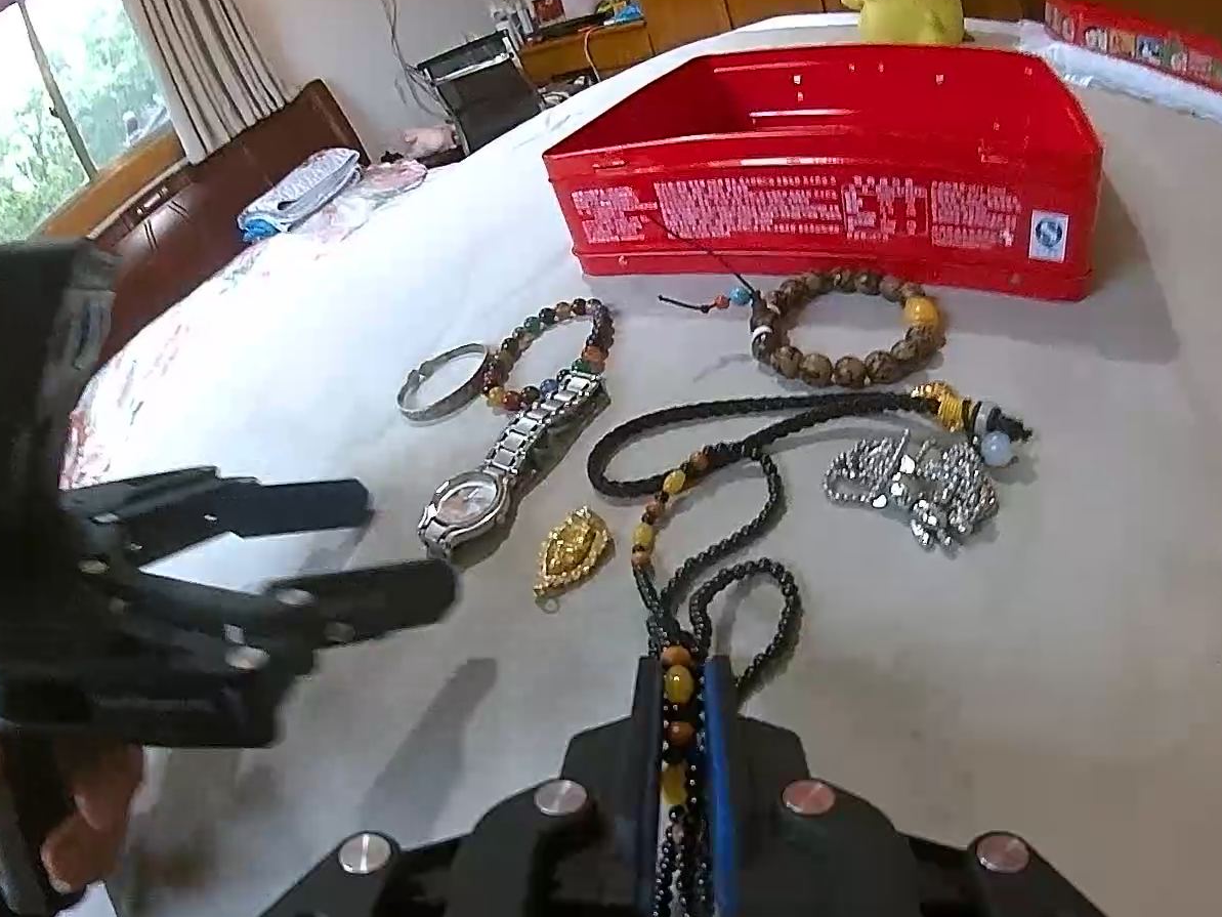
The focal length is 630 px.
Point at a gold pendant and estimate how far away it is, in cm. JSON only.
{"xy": [580, 540], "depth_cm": 18.1}
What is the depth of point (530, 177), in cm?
44.4
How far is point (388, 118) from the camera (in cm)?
223.4
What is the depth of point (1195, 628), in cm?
12.1
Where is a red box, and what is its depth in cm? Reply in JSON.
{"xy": [933, 165], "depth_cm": 19.2}
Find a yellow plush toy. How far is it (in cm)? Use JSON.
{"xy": [911, 12], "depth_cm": 48.4}
